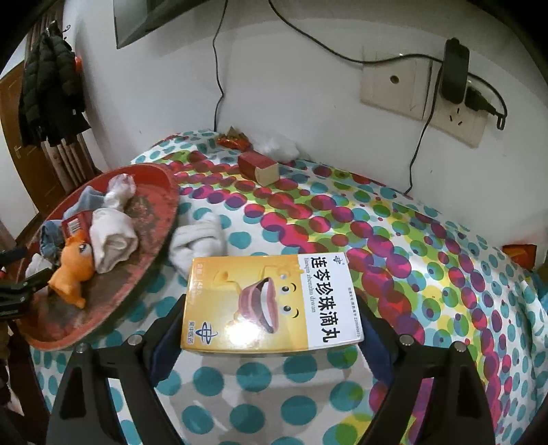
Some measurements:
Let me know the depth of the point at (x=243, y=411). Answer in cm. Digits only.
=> 10.8
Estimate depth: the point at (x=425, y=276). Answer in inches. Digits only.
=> 6.7
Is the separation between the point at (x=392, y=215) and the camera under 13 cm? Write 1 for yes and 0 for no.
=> 0
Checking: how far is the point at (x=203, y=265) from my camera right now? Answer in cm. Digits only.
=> 10.6
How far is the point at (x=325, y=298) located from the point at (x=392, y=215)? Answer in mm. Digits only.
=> 195
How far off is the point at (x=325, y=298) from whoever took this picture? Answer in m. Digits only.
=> 0.095
